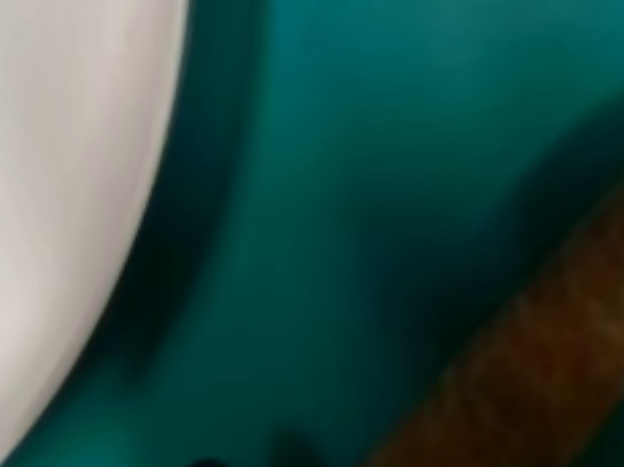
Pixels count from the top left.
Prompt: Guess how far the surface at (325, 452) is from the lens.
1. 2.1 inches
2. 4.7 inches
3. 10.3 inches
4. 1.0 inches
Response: 2

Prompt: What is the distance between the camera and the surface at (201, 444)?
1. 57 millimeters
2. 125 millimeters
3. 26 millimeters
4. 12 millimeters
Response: 2

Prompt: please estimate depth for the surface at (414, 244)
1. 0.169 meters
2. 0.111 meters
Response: 2

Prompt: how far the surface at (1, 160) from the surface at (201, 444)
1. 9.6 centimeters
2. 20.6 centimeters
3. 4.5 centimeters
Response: 3

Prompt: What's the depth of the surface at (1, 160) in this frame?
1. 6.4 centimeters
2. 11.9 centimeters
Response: 2

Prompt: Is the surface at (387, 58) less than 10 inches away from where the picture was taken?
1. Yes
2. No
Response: 1

